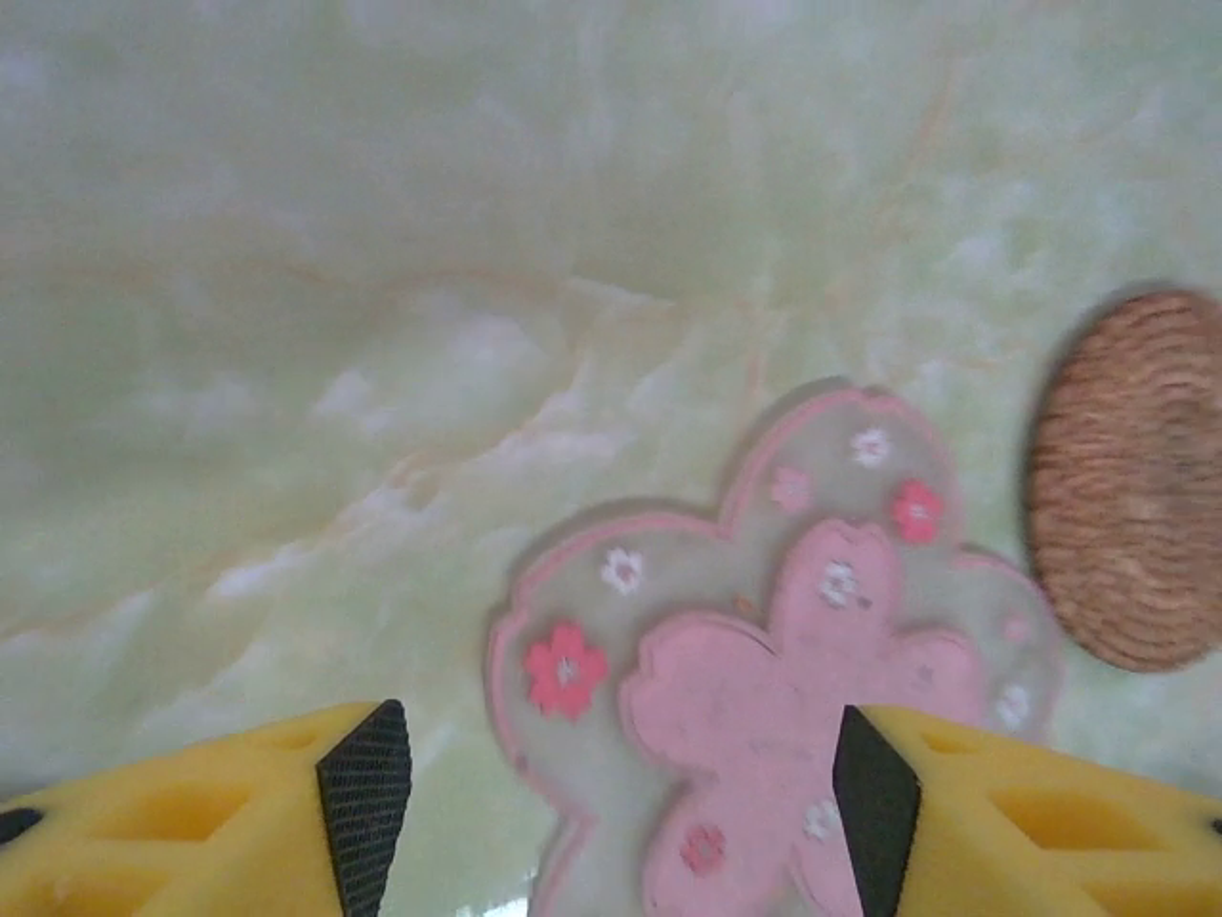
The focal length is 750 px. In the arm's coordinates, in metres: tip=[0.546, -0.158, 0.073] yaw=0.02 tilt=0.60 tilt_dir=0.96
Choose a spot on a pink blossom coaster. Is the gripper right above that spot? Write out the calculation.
Pink blossom coaster: pixel (680, 658)
Where the gripper would land: (516, 600)
Offset right in the picture ≈ 0.036 m
Offset up in the picture ≈ -0.016 m
Picture right, in the arm's axes = (cos(yaw), sin(yaw)) = (cos(0.02), sin(0.02)) = (1.000, 0.020)
Picture up, in the arm's axes = (-sin(yaw), cos(yaw)) = (-0.020, 1.000)
Move = offset right * picture right + offset up * picture up = 0.036 * (1.000, 0.020) + (-0.016) * (-0.020, 1.000) = (0.036, -0.015) m
New position = tip + move = (0.546, -0.158) + (0.036, -0.015) = (0.582, -0.173) m
Length of the move = sqrt(0.036^2 + (-0.015)^2) = 0.039 m
Lined up (within 0.02 m)? 0.039 >= 0.02, so no
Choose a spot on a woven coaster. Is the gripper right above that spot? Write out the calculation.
Woven coaster: pixel (1127, 444)
Where the gripper would land: (516, 600)
Offset right in the picture ≈ 0.167 m
Offset up in the picture ≈ 0.031 m
Picture right, in the arm's axes = (cos(yaw), sin(yaw)) = (cos(0.02), sin(0.02)) = (1.000, 0.020)
Picture up, in the arm's axes = (-sin(yaw), cos(yaw)) = (-0.020, 1.000)
Move = offset right * picture right + offset up * picture up = 0.167 * (1.000, 0.020) + 0.031 * (-0.020, 1.000) = (0.166, 0.034) m
New position = tip + move = (0.546, -0.158) + (0.166, 0.034) = (0.712, -0.124) m
Length of the move = sqrt(0.166^2 + 0.034^2) = 0.169 m
Lined up (within 0.02 m)? 0.169 >= 0.02, so no
